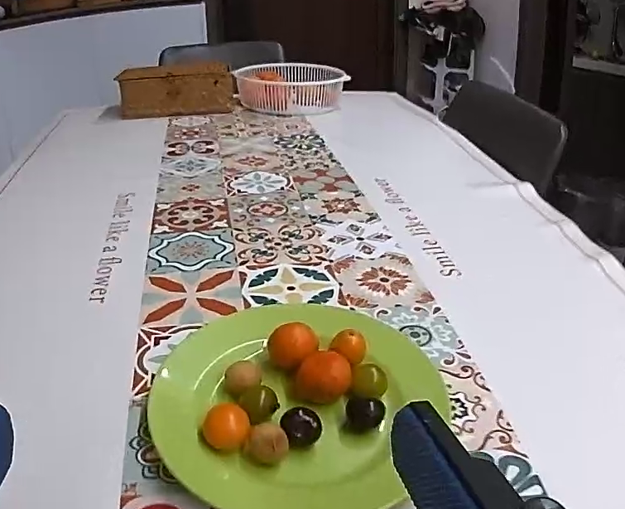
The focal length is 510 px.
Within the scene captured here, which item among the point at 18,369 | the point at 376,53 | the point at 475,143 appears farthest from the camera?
the point at 376,53

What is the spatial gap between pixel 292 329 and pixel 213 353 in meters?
0.07

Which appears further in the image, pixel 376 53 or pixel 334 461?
pixel 376 53

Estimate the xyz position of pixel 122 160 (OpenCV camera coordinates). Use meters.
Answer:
(-0.321, -0.164, 0.821)

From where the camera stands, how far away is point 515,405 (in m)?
0.38

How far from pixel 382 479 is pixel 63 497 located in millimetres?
210

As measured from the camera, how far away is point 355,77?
255.1cm

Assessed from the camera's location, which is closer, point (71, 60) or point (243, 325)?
point (243, 325)

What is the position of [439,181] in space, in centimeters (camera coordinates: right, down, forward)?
(20.2, -11.3, 78.2)

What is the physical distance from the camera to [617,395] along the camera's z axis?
39.0cm

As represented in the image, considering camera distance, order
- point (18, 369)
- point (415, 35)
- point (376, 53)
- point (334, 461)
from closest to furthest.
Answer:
point (334, 461) < point (18, 369) < point (415, 35) < point (376, 53)

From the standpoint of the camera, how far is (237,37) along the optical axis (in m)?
2.33

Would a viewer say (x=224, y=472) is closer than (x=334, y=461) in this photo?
Yes

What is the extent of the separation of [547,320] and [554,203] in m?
1.95

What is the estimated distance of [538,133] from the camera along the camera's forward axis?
2.624 ft

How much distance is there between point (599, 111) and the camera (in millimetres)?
2043

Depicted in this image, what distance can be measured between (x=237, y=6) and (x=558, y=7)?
4.855ft

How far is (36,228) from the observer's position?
604mm

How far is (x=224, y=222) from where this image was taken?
631 millimetres

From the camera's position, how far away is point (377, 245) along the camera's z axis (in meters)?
0.59

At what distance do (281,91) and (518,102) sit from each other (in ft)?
1.65

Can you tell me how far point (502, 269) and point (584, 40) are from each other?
7.969 feet

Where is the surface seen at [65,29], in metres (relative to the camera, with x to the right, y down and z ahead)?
(-0.933, -0.910, 1.704)
